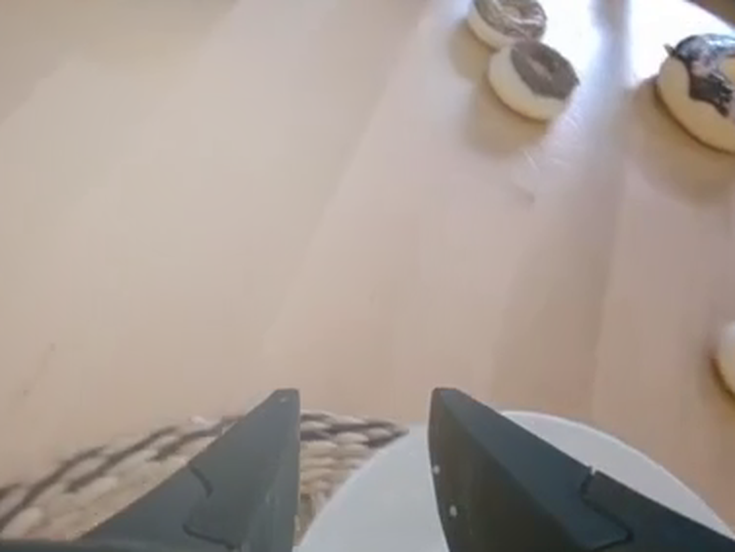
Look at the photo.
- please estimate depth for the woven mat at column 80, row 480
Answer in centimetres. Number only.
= 19.4
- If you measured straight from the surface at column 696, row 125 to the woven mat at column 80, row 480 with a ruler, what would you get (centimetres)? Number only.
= 40.0
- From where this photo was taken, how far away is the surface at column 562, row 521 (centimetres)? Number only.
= 6.4
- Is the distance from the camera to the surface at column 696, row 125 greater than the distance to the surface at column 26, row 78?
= Yes
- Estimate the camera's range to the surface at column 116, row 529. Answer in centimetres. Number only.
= 5.7
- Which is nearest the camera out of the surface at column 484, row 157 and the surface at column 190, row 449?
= surface at column 190, row 449
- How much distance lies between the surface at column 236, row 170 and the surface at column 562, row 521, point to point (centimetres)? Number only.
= 24.9
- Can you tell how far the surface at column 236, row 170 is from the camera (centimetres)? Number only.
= 28.9
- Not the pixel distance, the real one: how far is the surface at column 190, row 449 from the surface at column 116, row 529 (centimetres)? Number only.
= 16.4
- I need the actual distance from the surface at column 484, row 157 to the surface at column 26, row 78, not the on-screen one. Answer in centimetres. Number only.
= 23.2
